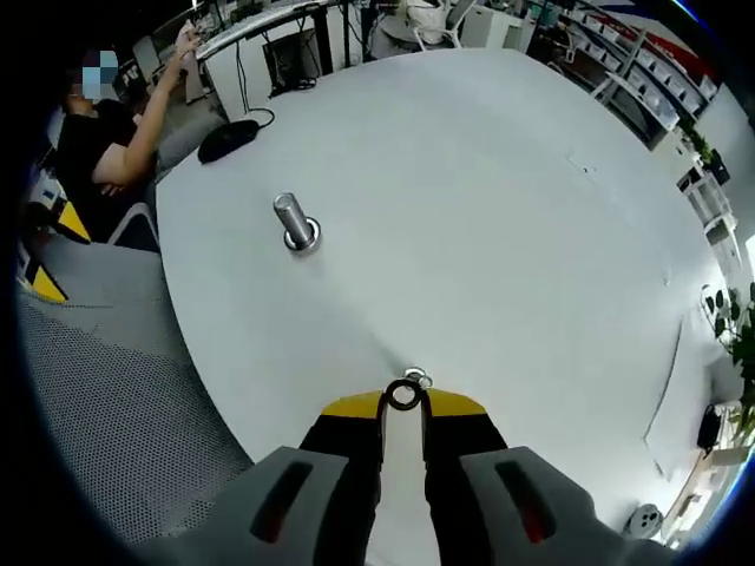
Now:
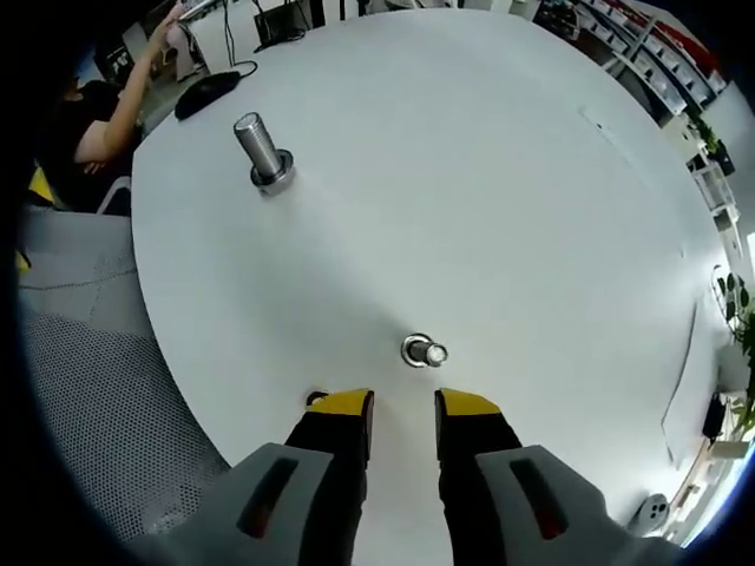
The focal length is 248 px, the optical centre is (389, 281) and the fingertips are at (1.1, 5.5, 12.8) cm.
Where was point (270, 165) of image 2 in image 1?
[302, 235]
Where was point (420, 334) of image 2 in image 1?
[416, 367]
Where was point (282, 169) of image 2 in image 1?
[312, 236]
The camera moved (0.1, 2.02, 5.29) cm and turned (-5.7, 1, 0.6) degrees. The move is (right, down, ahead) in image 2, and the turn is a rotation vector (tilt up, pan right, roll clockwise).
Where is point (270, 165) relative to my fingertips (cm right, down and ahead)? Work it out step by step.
In image 1: (302, 235)
Lens distortion: too large to triangulate
Depth ≈ 14.9 cm
Right of the camera ≈ -8.5 cm
Down from the camera ≈ -8.3 cm
Offset = (right, down, depth) - fingertips = (-8.5, -8.3, 14.9) - (1.1, 5.5, 12.8) = (-9.6, -13.8, 2.1) cm
If I closed now, would that point be between the fingertips? no
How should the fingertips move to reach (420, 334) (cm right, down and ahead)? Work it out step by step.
In image 1: (416, 367)
Lens distortion: small
Corrected for the turn = (416, 367) rotated by (5.7, -1, -0.6) degrees = (412, 340)
Shift in x = 412 - 420 = -8 px, too small to triangulate
Depth ≈ 16.1 cm
Right of the camera = (x - centre x) · depth / focal length = (420 - 389) · 16.1 / 248 = 2.0 cm
Down from the camera = (y - centre y) · depth / focal length = (334 - 281) · 16.1 / 248 = 3.4 cm
Offset = (right, down, depth) - fingertips = (2.0, 3.4, 16.1) - (1.1, 5.5, 12.8) = (0.9, -2.1, 3.3) cm
If I closed now, would that point be between the fingertips? no
